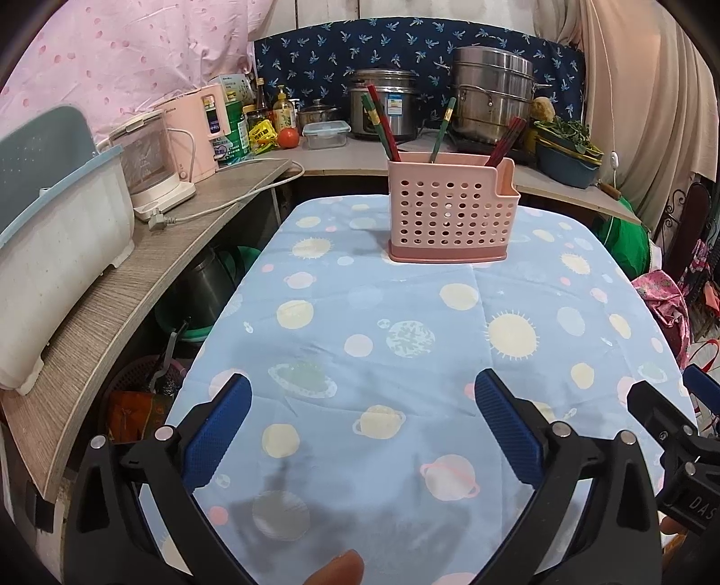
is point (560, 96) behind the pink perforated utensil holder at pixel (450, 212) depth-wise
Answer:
yep
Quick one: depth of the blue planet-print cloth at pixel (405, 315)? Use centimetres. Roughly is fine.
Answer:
32 cm
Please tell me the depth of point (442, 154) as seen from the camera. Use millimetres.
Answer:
343 mm
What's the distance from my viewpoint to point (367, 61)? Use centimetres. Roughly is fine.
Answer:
84 cm
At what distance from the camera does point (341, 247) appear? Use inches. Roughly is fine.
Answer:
17 in
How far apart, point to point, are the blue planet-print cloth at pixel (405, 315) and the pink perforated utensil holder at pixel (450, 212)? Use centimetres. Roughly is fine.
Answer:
15 cm
